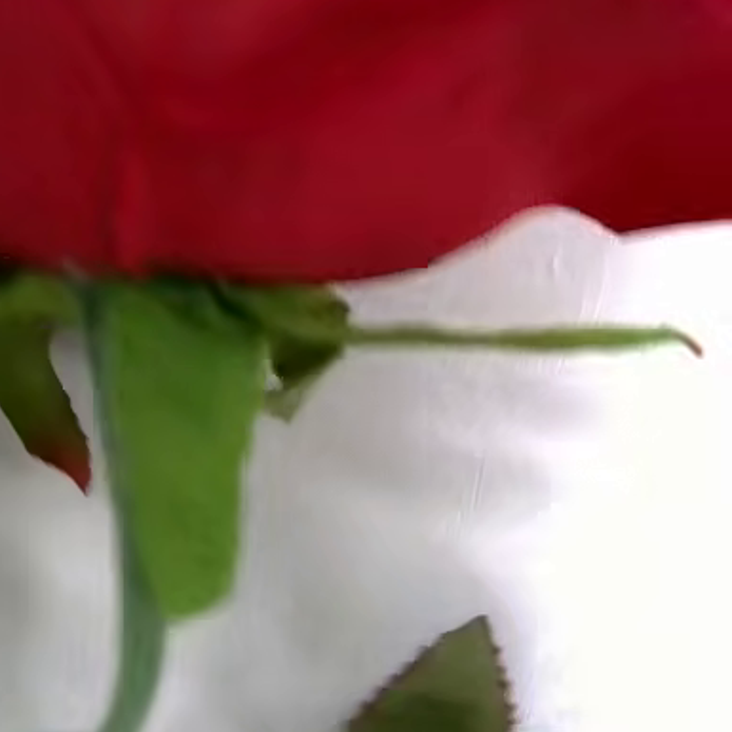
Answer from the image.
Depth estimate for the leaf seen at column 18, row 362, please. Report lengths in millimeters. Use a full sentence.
The distance between the lens and the leaf seen at column 18, row 362 is 99 millimeters.

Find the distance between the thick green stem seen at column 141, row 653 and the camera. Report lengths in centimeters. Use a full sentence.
The thick green stem seen at column 141, row 653 appears at a camera distance of 10.6 centimeters.

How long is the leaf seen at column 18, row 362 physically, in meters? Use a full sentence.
Along its longest axis, the leaf seen at column 18, row 362 measures 0.021 meters.

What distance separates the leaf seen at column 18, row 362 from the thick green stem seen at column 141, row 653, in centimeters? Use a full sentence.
The straight-line distance between the leaf seen at column 18, row 362 and the thick green stem seen at column 141, row 653 is 4.4 centimeters.

